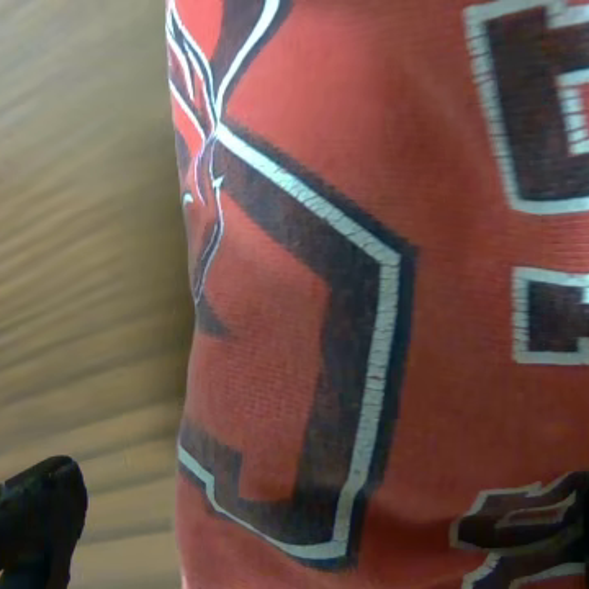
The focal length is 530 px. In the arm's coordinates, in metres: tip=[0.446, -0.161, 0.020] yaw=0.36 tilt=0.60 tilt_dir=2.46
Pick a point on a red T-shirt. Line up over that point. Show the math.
Red T-shirt: pixel (519, 188)
Going straight down, the gripper lands at: (330, 483)
Error right in the image ≈ 0.032 m
Error up in the image ≈ 0.046 m
Image right, in the arm's axes = (cos(yaw), sin(yaw)) = (cos(0.36), sin(0.36)) = (0.936, 0.352)
Image up, in the arm's axes = (-sin(yaw), cos(yaw)) = (-0.352, 0.936)
Move = error right × image right + error up × image up = 0.032 × (0.936, 0.352) + 0.046 × (-0.352, 0.936) = (0.014, 0.054) m
Goal = tip + move = (0.446, -0.161) + (0.014, 0.054) = (0.460, -0.107) m
Length of the move = √(0.014² + 0.054²) = 0.056 m
Lined up before moving (within 0.02 m)? 0.056 ≥ 0.02, so no
